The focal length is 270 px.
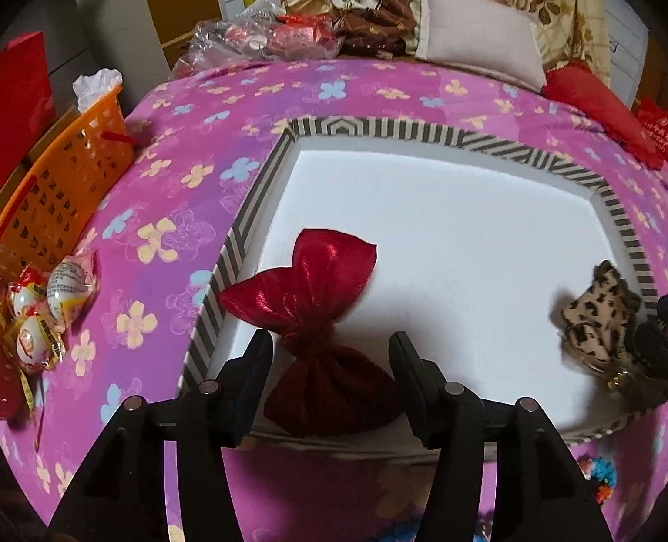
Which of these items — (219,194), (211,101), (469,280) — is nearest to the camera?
(469,280)

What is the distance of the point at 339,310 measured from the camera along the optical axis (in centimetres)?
13.3

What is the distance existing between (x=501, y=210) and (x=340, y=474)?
0.699 ft

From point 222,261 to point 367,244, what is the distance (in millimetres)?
77

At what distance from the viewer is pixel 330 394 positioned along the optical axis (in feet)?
0.362

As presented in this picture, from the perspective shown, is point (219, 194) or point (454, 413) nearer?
point (454, 413)

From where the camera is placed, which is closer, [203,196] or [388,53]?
[203,196]

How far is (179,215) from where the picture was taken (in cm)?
19.7

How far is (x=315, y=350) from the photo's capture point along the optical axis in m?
0.121

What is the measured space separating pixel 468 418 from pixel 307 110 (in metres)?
0.341

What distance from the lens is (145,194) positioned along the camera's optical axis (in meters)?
0.237

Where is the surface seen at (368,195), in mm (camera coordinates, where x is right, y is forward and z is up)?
(26, 194, 57)

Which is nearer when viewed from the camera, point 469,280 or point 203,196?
point 469,280

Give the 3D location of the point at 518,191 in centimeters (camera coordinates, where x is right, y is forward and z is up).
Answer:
(16.5, 19.1, 7.2)

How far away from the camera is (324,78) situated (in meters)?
0.355

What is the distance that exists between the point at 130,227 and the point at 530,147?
15.20 inches

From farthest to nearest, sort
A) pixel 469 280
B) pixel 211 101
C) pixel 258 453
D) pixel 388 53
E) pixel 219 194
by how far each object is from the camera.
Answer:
pixel 388 53 > pixel 211 101 > pixel 219 194 > pixel 469 280 > pixel 258 453

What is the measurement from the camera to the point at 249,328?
0.148m

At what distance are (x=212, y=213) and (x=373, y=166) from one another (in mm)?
140

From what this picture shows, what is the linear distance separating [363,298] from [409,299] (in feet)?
0.088

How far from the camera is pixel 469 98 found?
0.990 ft

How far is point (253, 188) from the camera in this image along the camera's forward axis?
0.158m

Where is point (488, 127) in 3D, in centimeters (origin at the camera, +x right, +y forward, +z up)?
(17.6, 23.6, 16.4)
